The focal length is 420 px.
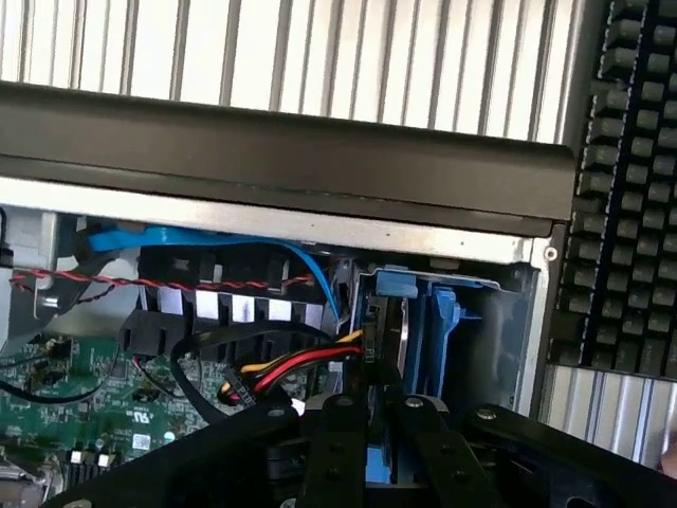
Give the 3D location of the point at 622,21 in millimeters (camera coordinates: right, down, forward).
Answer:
(198, -165, 287)

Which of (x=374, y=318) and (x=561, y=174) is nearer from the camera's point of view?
(x=561, y=174)

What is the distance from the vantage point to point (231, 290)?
226mm

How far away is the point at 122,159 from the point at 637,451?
42.4cm

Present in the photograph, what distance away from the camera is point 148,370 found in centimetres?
31.7

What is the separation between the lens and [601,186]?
291mm

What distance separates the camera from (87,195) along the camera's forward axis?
15.8cm

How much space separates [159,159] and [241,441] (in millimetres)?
111

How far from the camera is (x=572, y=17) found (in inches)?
12.68

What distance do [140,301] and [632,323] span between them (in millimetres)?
330

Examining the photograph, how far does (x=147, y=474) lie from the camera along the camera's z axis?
0.08m

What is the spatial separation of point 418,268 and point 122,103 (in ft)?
0.44

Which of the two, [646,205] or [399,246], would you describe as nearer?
[399,246]

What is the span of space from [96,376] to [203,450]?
11.26 inches

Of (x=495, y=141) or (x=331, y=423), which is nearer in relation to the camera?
(x=331, y=423)

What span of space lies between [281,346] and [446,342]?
9.4 centimetres

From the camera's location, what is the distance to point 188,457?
83 millimetres

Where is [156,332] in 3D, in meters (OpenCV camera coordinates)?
(-0.104, 0.043, 0.237)

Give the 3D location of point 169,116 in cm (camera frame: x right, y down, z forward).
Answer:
(-6.4, -5.4, 15.7)

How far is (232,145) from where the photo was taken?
155 mm

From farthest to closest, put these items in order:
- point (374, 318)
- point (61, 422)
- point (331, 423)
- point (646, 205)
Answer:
point (61, 422) > point (646, 205) > point (374, 318) > point (331, 423)

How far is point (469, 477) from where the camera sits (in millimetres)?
72

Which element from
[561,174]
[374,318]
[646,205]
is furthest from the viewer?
[646,205]
